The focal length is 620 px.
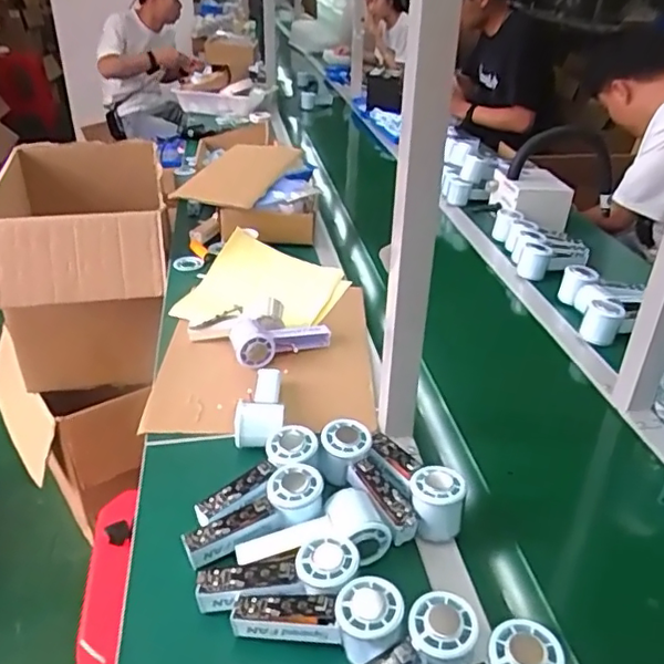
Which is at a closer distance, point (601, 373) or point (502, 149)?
point (601, 373)

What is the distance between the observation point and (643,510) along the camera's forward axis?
2.878 feet

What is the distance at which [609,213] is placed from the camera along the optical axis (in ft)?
5.182

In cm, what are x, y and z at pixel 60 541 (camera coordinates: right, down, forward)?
(-68.8, 53.1, 157.5)

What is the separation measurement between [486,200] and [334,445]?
0.962m

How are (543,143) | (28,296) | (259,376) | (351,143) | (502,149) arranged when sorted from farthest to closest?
(351,143)
(502,149)
(543,143)
(28,296)
(259,376)

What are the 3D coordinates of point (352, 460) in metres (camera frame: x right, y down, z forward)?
(0.023, 0.144, 0.694)

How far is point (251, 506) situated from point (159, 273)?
68.5cm

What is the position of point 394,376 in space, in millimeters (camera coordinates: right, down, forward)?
(90, 64, 890)

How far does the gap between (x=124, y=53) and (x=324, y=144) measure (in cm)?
94.0

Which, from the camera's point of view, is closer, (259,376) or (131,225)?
(259,376)

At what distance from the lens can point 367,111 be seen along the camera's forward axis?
2.143 metres

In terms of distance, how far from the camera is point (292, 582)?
0.564 metres

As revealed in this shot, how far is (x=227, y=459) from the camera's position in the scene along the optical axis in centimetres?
76.1

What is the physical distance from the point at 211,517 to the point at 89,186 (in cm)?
115.8

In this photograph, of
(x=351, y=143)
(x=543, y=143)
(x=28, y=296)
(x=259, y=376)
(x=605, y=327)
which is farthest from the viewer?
(x=351, y=143)

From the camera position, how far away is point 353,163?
2.397m

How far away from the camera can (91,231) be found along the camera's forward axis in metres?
1.189

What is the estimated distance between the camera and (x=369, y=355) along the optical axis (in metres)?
0.928

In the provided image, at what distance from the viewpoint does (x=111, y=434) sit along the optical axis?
4.330 ft

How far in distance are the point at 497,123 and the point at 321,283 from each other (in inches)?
47.69

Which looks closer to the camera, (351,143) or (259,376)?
(259,376)

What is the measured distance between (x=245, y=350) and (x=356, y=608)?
0.445 meters
